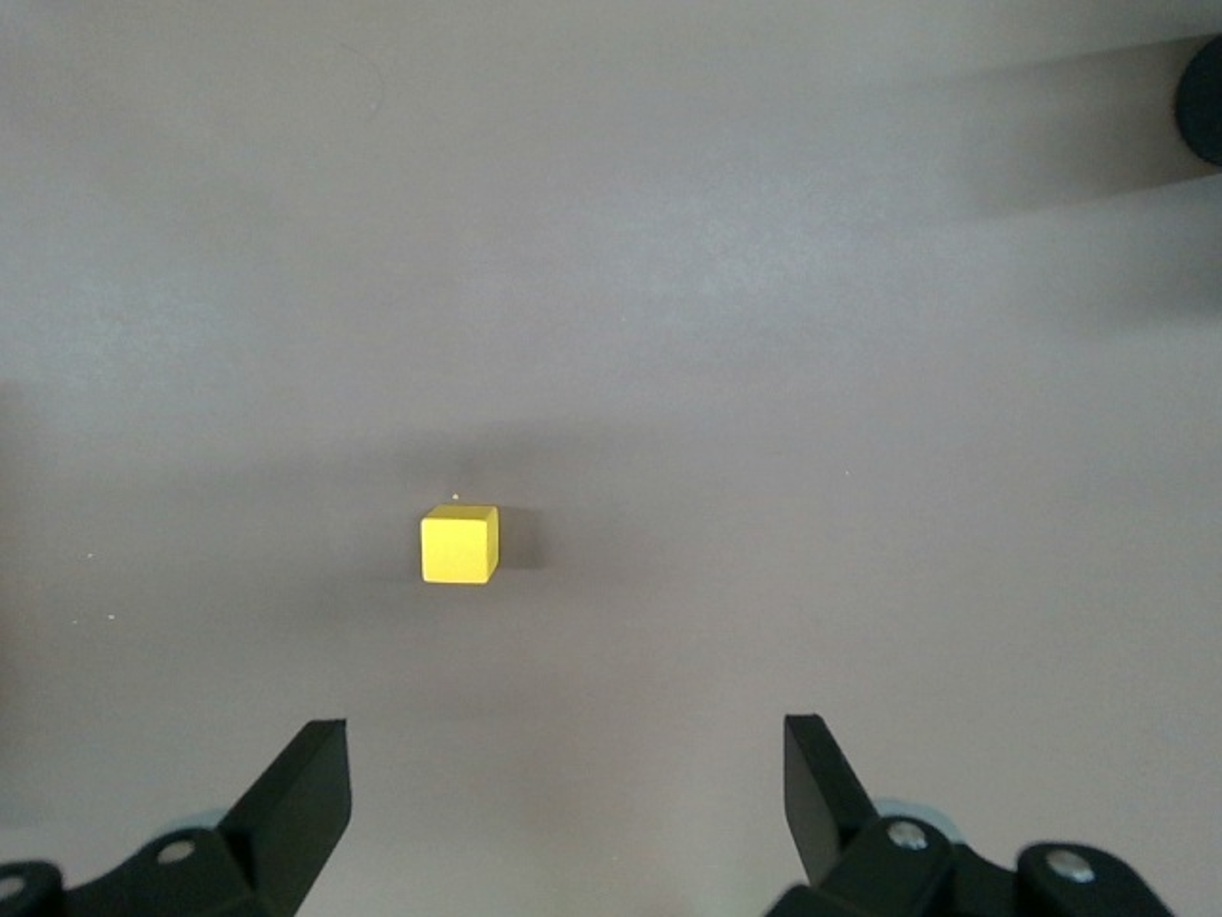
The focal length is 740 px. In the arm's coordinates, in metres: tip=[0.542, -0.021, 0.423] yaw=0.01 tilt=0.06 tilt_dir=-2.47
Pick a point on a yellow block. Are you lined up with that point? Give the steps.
Yellow block: at (461, 535)
Where the gripper would land: (623, 455)
Error right in the image ≈ -0.118 m
Error up in the image ≈ -0.051 m
Image right, in the arm's axes = (cos(yaw), sin(yaw)) = (cos(0.01), sin(0.01)) = (1.000, 0.010)
Image up, in the arm's axes = (-sin(yaw), cos(yaw)) = (-0.010, 1.000)
Move = error right * image right + error up * image up = -0.118 * (1.000, 0.010) + (-0.051) * (-0.010, 1.000) = (-0.117, -0.052) m
Target = tip + move = (0.542, -0.021) + (-0.117, -0.052) = (0.425, -0.073) m
Distance to move = sqrt((-0.117)^2 + (-0.052)^2) = 0.128 m
Lined up (within 0.02 m)? 0.128 >= 0.02, so no
